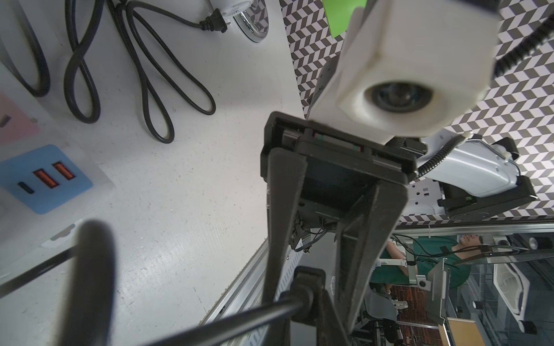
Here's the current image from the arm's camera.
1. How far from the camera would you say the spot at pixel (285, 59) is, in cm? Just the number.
62.8
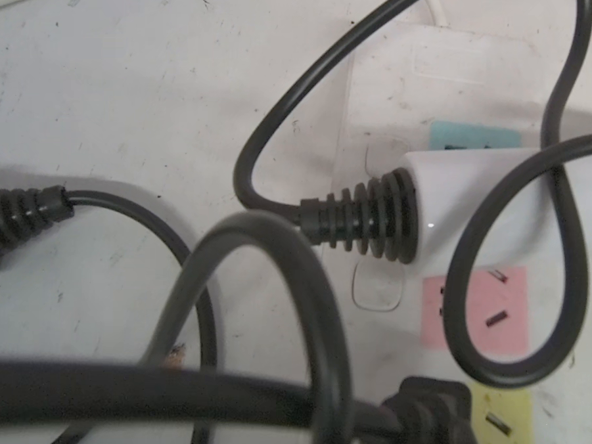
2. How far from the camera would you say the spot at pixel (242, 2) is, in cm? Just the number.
21.6
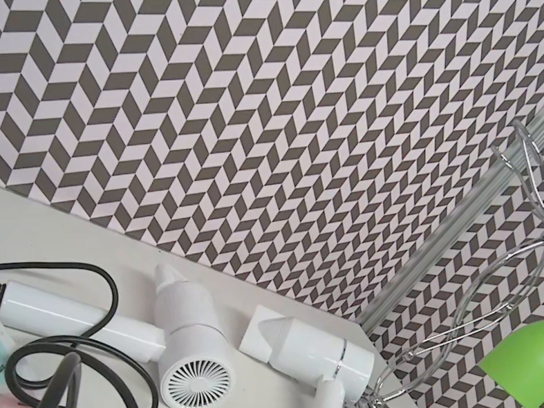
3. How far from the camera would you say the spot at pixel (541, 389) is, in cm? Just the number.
55.3
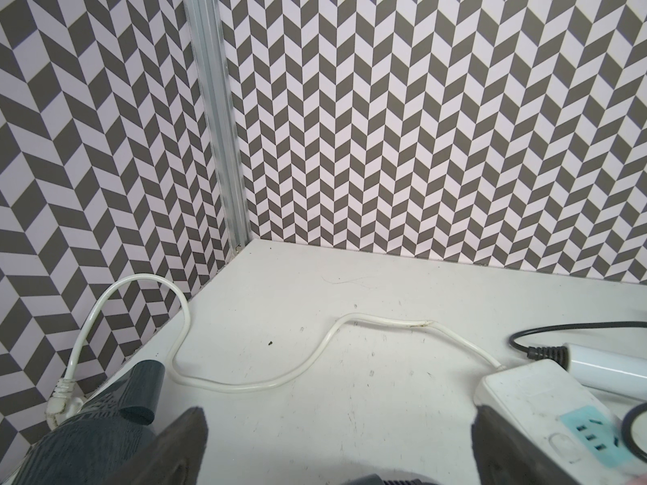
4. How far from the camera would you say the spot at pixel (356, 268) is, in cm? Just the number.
42.8
